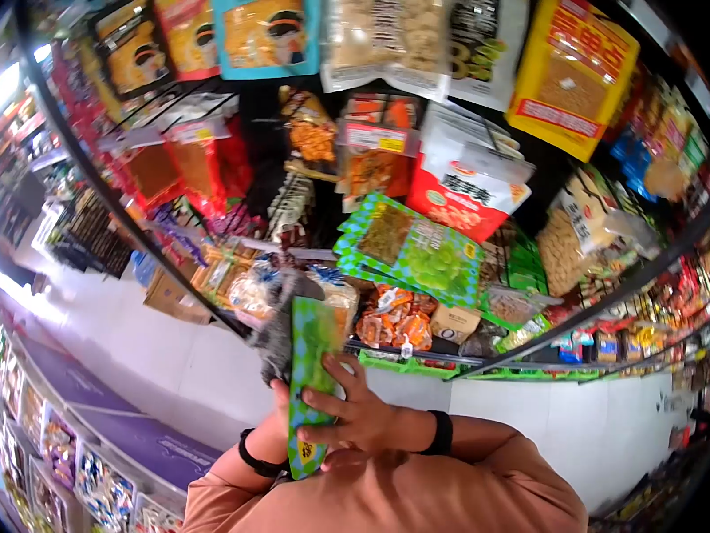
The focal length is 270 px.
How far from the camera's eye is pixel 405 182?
0.583 meters

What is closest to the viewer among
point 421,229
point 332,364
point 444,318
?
point 332,364

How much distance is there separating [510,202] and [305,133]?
40.4cm

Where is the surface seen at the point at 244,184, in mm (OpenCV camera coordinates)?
(-268, -203, 611)

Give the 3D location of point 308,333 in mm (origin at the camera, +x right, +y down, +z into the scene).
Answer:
(-41, 60, 237)

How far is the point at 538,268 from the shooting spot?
2.112 ft

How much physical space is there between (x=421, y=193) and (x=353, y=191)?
0.133 meters

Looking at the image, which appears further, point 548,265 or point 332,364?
point 548,265

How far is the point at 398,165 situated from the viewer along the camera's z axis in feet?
1.741

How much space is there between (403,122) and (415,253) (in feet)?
0.772

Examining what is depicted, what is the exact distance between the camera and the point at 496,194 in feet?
1.256

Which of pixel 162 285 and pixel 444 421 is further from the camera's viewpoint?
pixel 162 285

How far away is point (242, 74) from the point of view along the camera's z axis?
11.60 inches

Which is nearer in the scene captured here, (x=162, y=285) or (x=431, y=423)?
(x=431, y=423)

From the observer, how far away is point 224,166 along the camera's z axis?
0.534 metres

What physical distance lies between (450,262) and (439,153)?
18.9cm

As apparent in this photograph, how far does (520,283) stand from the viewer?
0.618 metres

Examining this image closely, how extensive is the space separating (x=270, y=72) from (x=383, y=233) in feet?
1.059

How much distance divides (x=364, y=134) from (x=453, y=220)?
27.9 centimetres

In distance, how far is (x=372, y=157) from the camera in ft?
1.481

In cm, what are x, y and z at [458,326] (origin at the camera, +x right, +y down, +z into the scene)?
(37.8, 21.4, 92.8)

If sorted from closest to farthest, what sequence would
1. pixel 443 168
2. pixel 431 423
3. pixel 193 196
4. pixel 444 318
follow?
1. pixel 431 423
2. pixel 443 168
3. pixel 193 196
4. pixel 444 318

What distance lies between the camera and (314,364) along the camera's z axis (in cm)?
24.2
